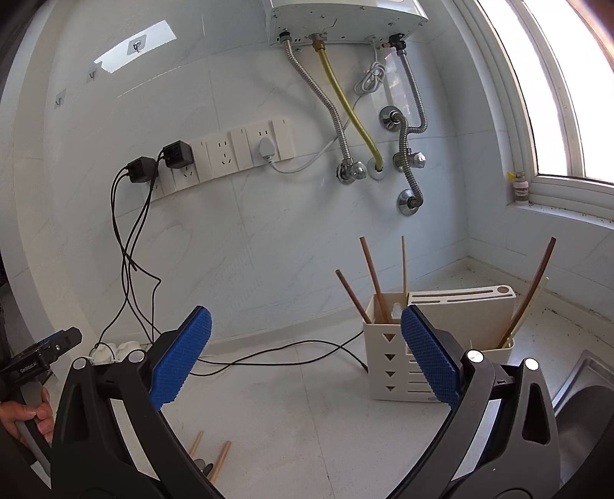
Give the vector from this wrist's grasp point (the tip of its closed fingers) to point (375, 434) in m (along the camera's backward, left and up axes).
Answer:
(-0.119, -0.101, -0.243)

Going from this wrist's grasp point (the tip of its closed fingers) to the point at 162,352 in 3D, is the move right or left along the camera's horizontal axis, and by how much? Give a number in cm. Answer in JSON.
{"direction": "left", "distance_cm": 5.4}

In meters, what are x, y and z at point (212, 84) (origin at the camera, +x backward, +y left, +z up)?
(-0.396, 0.199, 0.341)

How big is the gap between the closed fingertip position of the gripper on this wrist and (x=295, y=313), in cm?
43.8

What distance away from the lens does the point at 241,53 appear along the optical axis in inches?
15.25

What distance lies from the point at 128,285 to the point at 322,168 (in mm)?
529

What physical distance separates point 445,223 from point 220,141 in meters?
0.593

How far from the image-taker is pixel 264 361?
1.565 ft

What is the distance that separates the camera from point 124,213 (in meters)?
0.424

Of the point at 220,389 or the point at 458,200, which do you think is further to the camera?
the point at 458,200

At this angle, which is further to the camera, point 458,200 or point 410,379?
point 458,200

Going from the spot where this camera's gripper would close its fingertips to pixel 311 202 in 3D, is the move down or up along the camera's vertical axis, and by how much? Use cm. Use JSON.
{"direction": "up", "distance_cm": 12.1}

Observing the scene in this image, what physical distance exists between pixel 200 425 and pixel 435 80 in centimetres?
97.9

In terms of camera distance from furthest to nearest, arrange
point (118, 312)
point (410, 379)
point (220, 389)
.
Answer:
point (118, 312) > point (220, 389) > point (410, 379)

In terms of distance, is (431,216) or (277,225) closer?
(277,225)

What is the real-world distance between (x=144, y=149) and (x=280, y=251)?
15.24 inches

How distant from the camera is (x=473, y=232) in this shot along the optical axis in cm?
56.6

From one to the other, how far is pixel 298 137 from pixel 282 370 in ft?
1.586

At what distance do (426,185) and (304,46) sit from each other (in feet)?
1.470

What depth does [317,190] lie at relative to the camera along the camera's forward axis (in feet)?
1.603

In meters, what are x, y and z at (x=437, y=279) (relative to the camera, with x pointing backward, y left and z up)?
(-0.591, -0.376, -0.105)

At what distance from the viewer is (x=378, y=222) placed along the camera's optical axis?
1.735 ft

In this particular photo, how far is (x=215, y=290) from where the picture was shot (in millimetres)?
502

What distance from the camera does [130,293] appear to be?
0.467 m

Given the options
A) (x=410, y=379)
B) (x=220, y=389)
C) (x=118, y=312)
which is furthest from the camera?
(x=118, y=312)

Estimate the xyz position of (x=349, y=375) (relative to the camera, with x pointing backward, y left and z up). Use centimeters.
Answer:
(-38.5, -8.2, -24.7)

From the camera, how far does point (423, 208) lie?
0.541 meters
